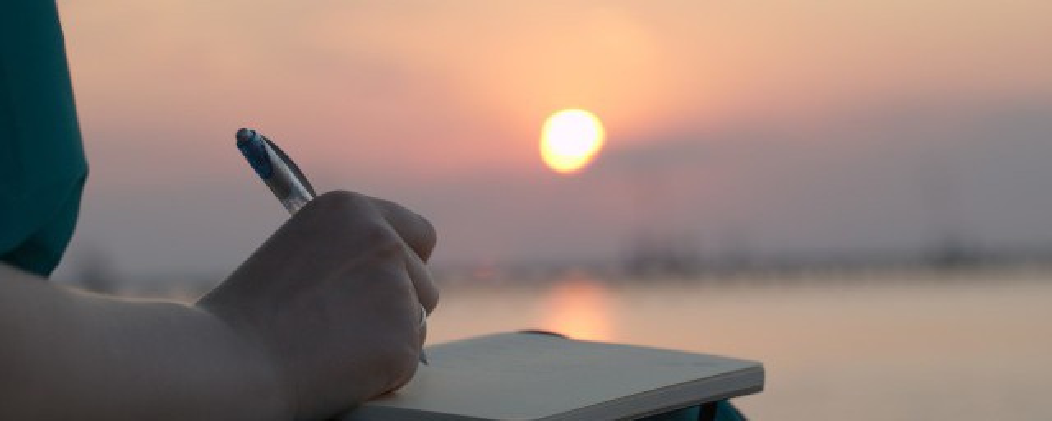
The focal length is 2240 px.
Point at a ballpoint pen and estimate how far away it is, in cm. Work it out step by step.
Location: (285, 180)
Edges: (239, 130), (426, 364)
Size in pixels = √((426 - 239)² + (364 - 130)²) = 300 px
Physical size ≈ 13.3 cm
Depth = focal length × physical size / size in pixels = 2240 × 13.3 / 300 = 99.3 cm
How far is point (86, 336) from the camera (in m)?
0.77
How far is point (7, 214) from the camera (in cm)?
78.0
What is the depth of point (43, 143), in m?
0.80
